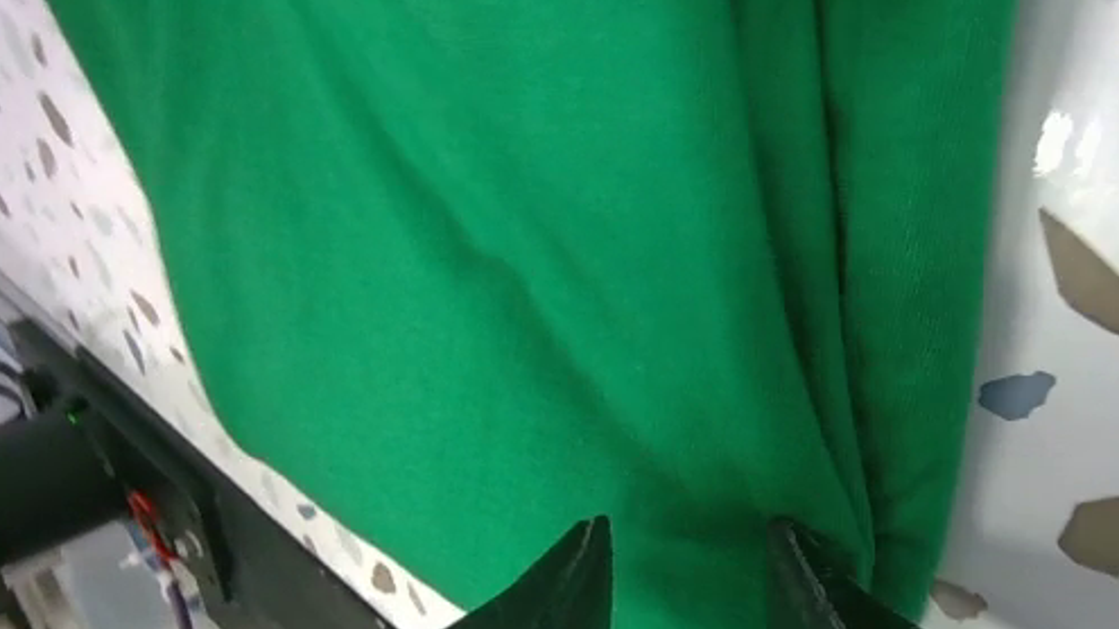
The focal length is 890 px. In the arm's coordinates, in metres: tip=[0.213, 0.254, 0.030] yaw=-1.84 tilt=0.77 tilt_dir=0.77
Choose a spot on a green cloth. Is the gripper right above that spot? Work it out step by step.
Green cloth: at (450, 173)
Spot straight below the gripper: (700, 531)
Gap right in the image ≈ -0.051 m
Gap up in the image ≈ 0.053 m
Image right, in the arm's axes = (cos(yaw), sin(yaw)) = (cos(-1.84), sin(-1.84)) = (-0.266, -0.964)
Image up, in the arm's axes = (-sin(yaw), cos(yaw)) = (0.964, -0.266)
Move = gap right * image right + gap up * image up = -0.051 * (-0.266, -0.964) + 0.053 * (0.964, -0.266) = (0.065, 0.035) m
New position = tip + move = (0.213, 0.254) + (0.065, 0.035) = (0.278, 0.289) m
Length of the move = sqrt(0.065^2 + 0.035^2) = 0.074 m
Lined up (within 0.02 m)? 0.074 >= 0.02, so no
